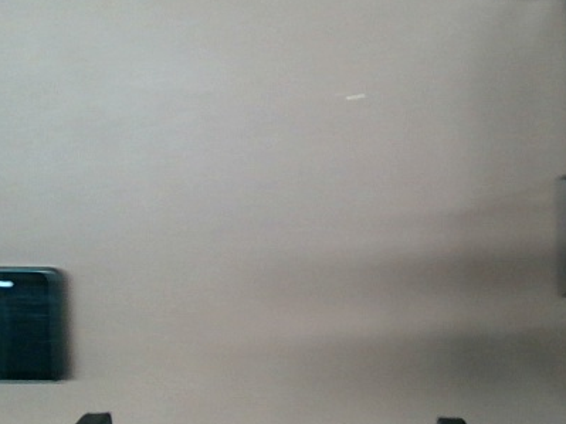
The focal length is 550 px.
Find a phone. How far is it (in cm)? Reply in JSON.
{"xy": [10, 307], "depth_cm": 39.4}
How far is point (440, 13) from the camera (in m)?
0.388
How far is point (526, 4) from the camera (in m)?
0.389
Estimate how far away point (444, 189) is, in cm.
40.1
